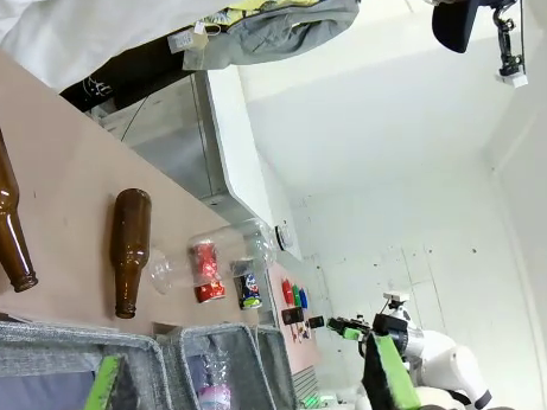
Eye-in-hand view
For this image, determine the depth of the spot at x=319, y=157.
Roughly 282.1 cm
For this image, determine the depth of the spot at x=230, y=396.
Roughly 74.7 cm
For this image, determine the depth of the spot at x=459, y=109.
Roughly 251.6 cm
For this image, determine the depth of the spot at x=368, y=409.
Roughly 191.3 cm
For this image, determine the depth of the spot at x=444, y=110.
Roughly 250.5 cm
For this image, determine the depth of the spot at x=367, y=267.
Roughly 340.6 cm
